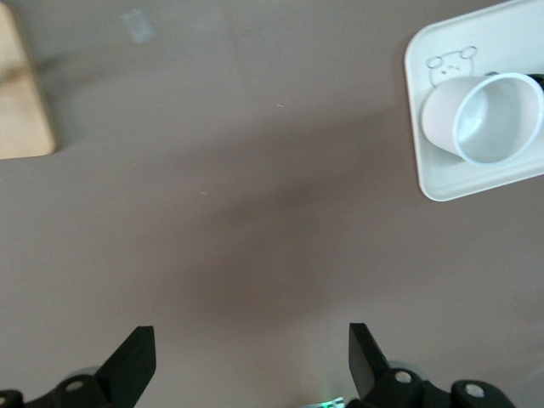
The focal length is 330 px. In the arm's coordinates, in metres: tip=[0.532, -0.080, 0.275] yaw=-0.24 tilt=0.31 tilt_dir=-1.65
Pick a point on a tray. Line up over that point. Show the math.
Tray: pixel (497, 38)
Going straight down, the gripper lands at: (254, 172)
Offset right in the image ≈ 0.289 m
Offset up in the image ≈ 0.152 m
Image right, in the arm's axes = (cos(yaw), sin(yaw)) = (cos(-0.24), sin(-0.24)) = (0.971, -0.238)
Image up, in the arm's axes = (-sin(yaw), cos(yaw)) = (0.238, 0.971)
Move = offset right × image right + offset up × image up = 0.289 × (0.971, -0.238) + 0.152 × (0.238, 0.971) = (0.317, 0.079) m
Goal = tip + move = (0.532, -0.080) + (0.317, 0.079) = (0.849, -0.001) m
Length of the move = √(0.317² + 0.079²) = 0.327 m
Already lined up (within 0.02 m)? 0.327 ≥ 0.02, so no
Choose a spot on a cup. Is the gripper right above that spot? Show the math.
Cup: pixel (484, 119)
Going straight down, the gripper lands at: (254, 172)
Offset right in the image ≈ 0.296 m
Offset up in the image ≈ 0.060 m
Image right, in the arm's axes = (cos(yaw), sin(yaw)) = (cos(-0.24), sin(-0.24)) = (0.971, -0.238)
Image up, in the arm's axes = (-sin(yaw), cos(yaw)) = (0.238, 0.971)
Move = offset right × image right + offset up × image up = 0.296 × (0.971, -0.238) + 0.060 × (0.238, 0.971) = (0.302, -0.012) m
Goal = tip + move = (0.532, -0.080) + (0.302, -0.012) = (0.834, -0.092) m
Length of the move = √(0.302² + (-0.012)²) = 0.302 m
Lined up (within 0.02 m)? 0.302 ≥ 0.02, so no
